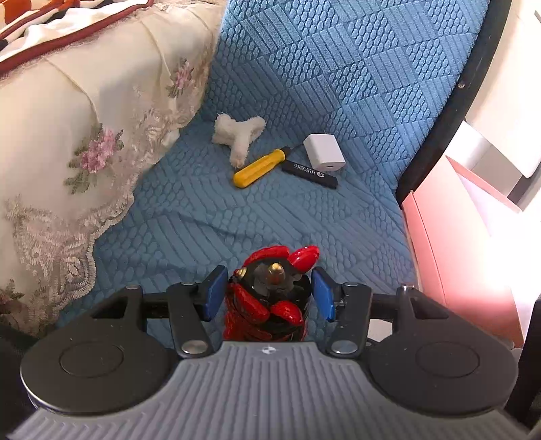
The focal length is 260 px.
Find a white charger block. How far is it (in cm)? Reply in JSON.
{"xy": [324, 152], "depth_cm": 36.1}
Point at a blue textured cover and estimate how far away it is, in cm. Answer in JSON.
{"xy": [367, 72], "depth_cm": 30.6}
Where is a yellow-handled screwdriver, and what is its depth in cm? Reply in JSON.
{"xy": [249, 174], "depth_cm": 30.4}
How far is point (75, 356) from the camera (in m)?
0.044
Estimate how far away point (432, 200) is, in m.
0.319
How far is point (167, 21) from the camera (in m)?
0.239
